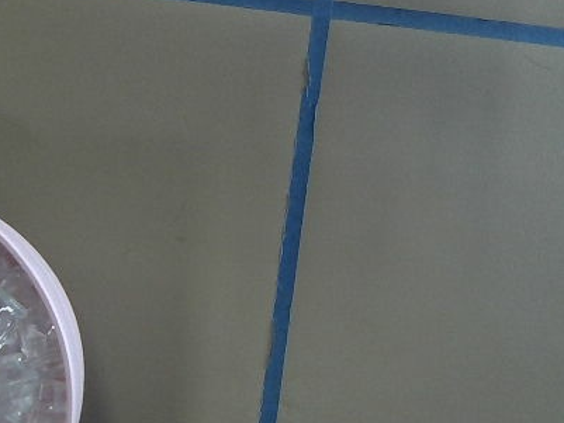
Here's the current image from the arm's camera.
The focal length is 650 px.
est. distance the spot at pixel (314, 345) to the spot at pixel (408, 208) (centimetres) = 9.5
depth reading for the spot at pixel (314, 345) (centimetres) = 37.1
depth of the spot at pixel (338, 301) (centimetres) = 37.1
